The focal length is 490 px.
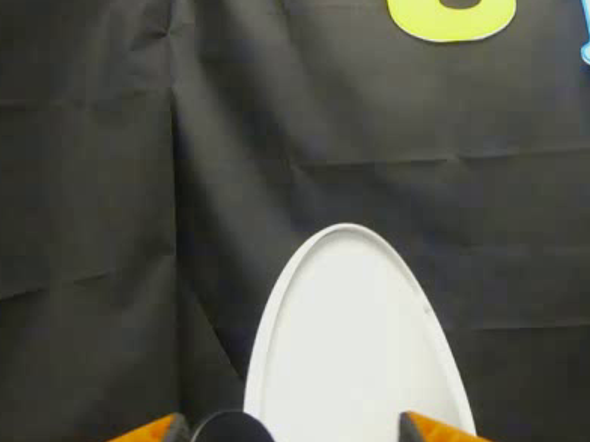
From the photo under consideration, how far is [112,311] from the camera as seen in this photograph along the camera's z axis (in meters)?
0.992

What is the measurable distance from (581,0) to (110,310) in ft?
4.099

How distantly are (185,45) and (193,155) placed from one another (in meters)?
0.312

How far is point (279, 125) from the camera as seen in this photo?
1058 millimetres

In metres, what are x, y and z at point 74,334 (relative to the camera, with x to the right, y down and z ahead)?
(-0.453, 0.267, 0.918)

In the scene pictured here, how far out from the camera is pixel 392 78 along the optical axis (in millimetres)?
965

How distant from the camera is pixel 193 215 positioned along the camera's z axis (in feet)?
3.795

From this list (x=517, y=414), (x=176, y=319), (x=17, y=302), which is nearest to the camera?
(x=17, y=302)

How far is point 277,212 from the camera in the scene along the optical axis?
1.100 meters

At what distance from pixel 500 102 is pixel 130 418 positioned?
1112 mm

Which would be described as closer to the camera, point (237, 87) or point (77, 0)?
point (77, 0)

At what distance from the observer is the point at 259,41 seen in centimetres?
103.2

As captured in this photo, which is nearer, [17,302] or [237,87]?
[17,302]

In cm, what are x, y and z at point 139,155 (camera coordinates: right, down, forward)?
(-35.0, -16.7, 105.9)

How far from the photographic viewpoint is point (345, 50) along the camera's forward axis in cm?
99.1

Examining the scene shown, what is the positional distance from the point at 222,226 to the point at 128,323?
334 mm

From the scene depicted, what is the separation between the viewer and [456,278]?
0.968 metres
